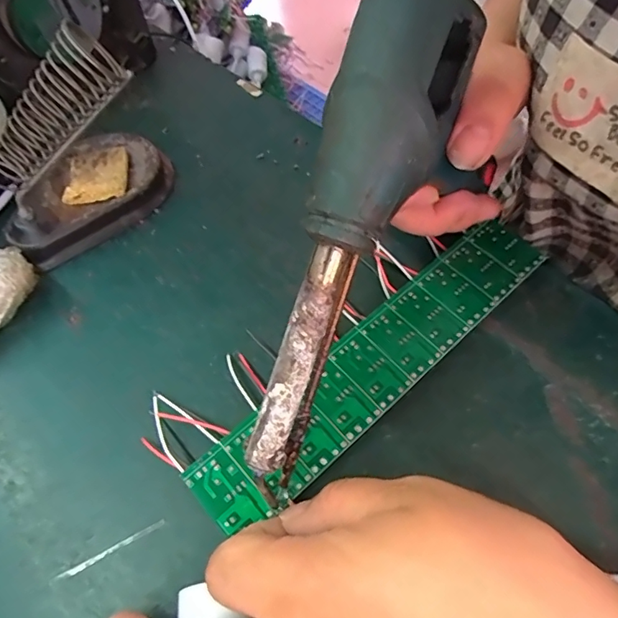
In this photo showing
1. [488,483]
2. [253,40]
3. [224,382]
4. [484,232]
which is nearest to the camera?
[488,483]

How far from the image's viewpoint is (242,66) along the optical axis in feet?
2.45

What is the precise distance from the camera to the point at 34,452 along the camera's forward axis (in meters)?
0.22

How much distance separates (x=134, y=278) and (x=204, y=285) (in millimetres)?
41

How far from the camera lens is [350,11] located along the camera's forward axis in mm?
2343

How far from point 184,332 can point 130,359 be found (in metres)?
0.03

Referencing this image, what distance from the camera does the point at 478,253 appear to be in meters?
0.25

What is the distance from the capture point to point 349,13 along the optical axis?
7.851 feet

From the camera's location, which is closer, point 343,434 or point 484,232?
point 343,434

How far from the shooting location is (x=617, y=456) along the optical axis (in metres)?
0.21

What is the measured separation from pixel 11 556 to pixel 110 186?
0.20m

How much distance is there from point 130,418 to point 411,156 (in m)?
0.17

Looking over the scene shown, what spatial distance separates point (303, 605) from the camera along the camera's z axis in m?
0.14

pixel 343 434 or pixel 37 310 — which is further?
pixel 37 310

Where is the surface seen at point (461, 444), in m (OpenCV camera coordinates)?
(0.066, 0.059, 0.212)

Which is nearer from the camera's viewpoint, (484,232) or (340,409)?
(340,409)

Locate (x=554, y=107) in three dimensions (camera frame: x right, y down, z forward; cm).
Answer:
(9.5, -7.8, 18.8)

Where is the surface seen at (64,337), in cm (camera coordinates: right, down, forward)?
(-12.8, 1.5, 25.4)

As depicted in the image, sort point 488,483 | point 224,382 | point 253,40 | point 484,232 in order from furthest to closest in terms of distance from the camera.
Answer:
point 253,40 → point 484,232 → point 224,382 → point 488,483

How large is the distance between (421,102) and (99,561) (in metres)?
0.21

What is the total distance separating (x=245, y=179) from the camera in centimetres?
31.5

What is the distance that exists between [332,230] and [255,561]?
106 millimetres

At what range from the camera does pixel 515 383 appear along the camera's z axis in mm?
228
